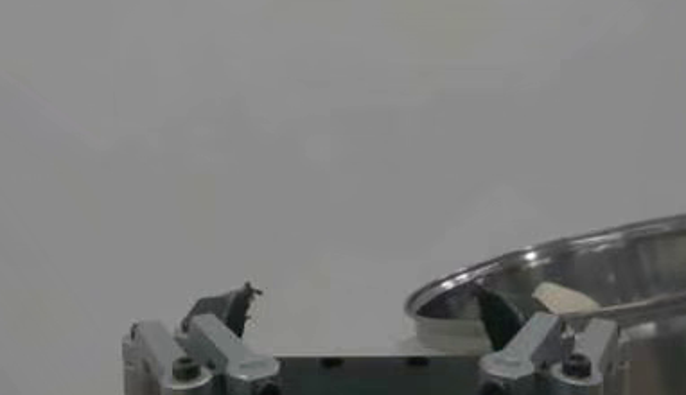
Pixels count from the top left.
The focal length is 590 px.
> How much distance separates the camera from the spot at pixel (252, 51)?
Options: 388 mm | 677 mm
677 mm
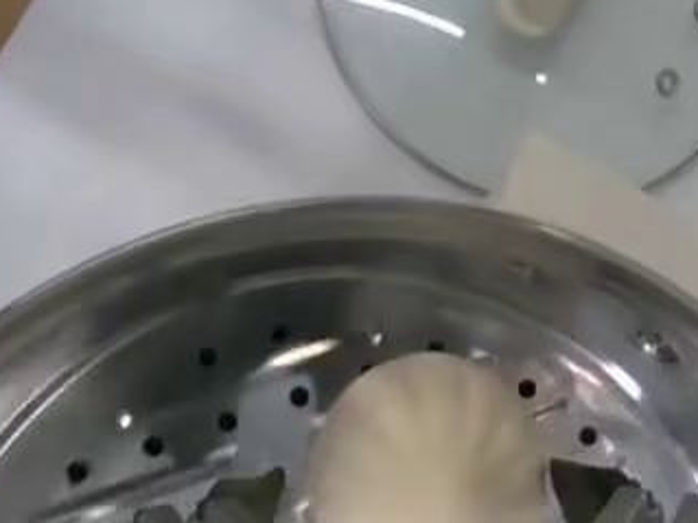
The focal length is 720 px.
> How much distance separates the camera from the spot at pixel (493, 79)?
Options: 205 mm | 429 mm | 47 mm | 98 mm
429 mm
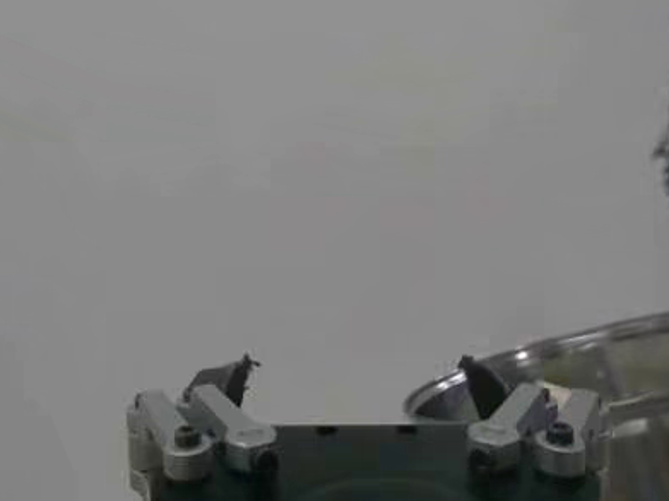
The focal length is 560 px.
> How much distance separates the camera from the spot at pixel (281, 277)?
Options: 355 mm | 1312 mm | 2520 mm | 683 mm
683 mm
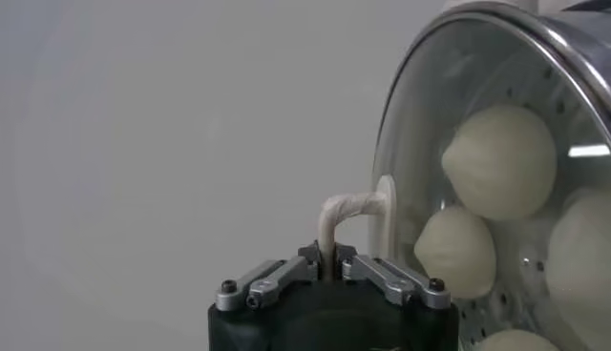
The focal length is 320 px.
> How much distance separates the camera from the spot at pixel (87, 51)?
Options: 459 mm | 293 mm
459 mm
